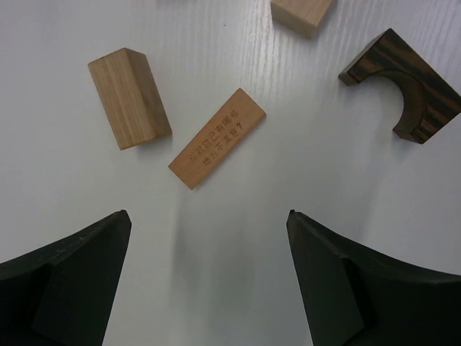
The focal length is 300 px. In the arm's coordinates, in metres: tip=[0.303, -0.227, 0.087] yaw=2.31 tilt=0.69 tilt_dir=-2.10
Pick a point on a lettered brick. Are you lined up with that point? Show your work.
Lettered brick: at (217, 137)
Where the gripper would land, going straight down: (235, 186)
Error right in the image ~ -0.010 m
Error up in the image ~ 0.037 m
Image right, in the arm's axes = (cos(yaw), sin(yaw)) = (cos(2.31), sin(2.31)) = (-0.674, 0.739)
Image up, in the arm's axes = (-sin(yaw), cos(yaw)) = (-0.739, -0.674)
Move = error right * image right + error up * image up = -0.010 * (-0.674, 0.739) + 0.037 * (-0.739, -0.674) = (-0.021, -0.032) m
Goal = tip + move = (0.303, -0.227) + (-0.021, -0.032) = (0.282, -0.259) m
Distance to move = sqrt((-0.021)**2 + (-0.032)**2) = 0.038 m
Lined up (within 0.02 m)? 0.038 >= 0.02, so no
